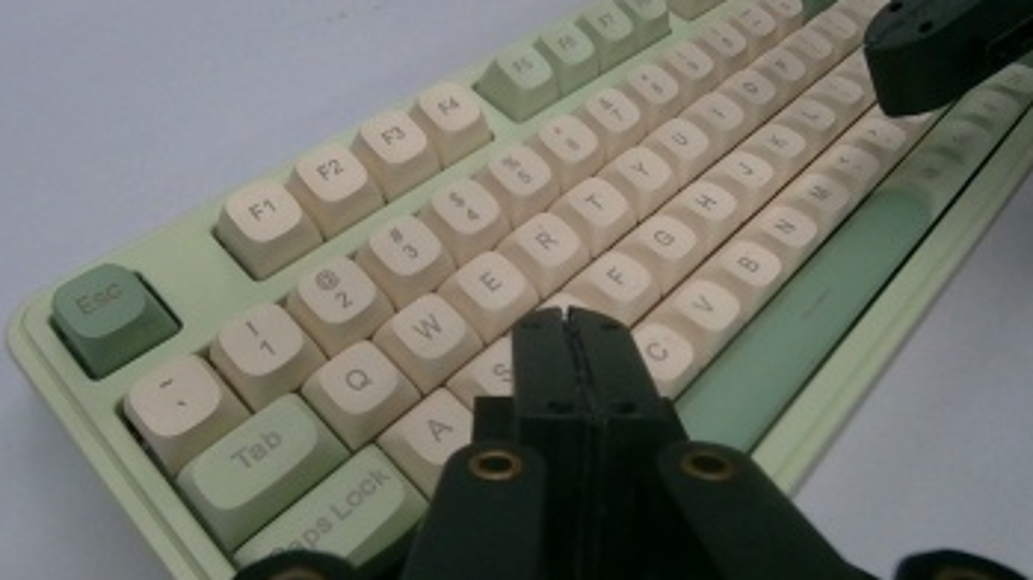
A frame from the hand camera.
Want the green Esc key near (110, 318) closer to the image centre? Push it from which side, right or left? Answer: left
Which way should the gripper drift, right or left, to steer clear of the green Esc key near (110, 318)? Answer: right
